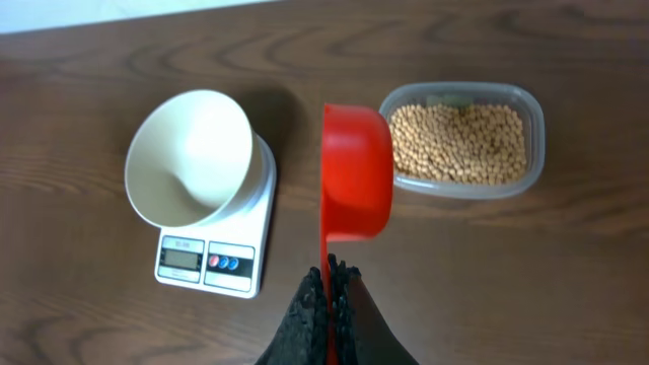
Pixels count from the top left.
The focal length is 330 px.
the surface at (x=288, y=141) distance from lens: 460 mm.
the surface at (x=628, y=271)/the surface at (x=113, y=88) closer to camera: The surface at (x=628, y=271).
more distant of the surface at (x=603, y=76) / the surface at (x=185, y=33): The surface at (x=185, y=33).
front-most of the surface at (x=60, y=337), the surface at (x=427, y=307): The surface at (x=427, y=307).
straight-line distance the surface at (x=185, y=33) to the surface at (x=60, y=337): 516 mm.
estimated 3D distance, the surface at (x=427, y=307) to the surface at (x=288, y=141): 272 mm.
